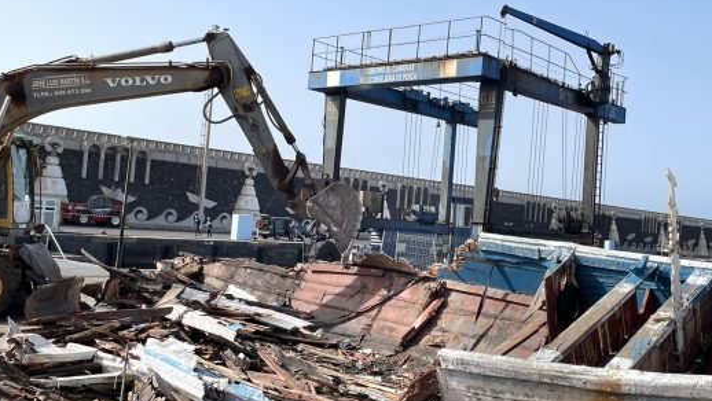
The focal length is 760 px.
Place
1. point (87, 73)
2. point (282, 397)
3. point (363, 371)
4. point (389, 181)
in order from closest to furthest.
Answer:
point (282, 397), point (363, 371), point (87, 73), point (389, 181)

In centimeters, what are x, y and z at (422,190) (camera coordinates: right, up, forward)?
(439, 68, 4961)

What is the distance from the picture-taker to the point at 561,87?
76.6 ft

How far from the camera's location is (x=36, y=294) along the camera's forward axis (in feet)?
33.4

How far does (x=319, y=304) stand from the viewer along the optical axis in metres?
11.4

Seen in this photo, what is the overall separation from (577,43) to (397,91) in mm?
6163

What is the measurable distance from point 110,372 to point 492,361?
12.5 feet

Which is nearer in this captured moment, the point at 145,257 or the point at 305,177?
the point at 305,177

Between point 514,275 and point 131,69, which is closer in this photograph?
point 514,275

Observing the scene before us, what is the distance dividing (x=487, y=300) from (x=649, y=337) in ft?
9.70

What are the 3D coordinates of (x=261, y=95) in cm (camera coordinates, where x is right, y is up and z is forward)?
(-154, 174, 1278)

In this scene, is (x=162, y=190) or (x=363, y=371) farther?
(x=162, y=190)

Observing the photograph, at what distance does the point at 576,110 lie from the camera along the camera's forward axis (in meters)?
24.4

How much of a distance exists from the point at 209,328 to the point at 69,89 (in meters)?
5.41

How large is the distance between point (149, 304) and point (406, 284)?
153 inches

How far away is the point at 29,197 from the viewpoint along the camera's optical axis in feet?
43.4

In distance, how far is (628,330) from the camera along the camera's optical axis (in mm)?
7763

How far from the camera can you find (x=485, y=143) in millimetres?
21063

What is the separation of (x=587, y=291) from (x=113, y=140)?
3242 cm

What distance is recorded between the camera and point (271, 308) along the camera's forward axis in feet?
37.5

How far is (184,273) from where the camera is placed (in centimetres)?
1381

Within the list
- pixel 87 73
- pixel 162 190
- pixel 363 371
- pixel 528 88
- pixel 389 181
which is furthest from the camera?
pixel 389 181

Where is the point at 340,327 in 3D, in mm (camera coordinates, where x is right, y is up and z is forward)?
(-209, -1780, 10745)
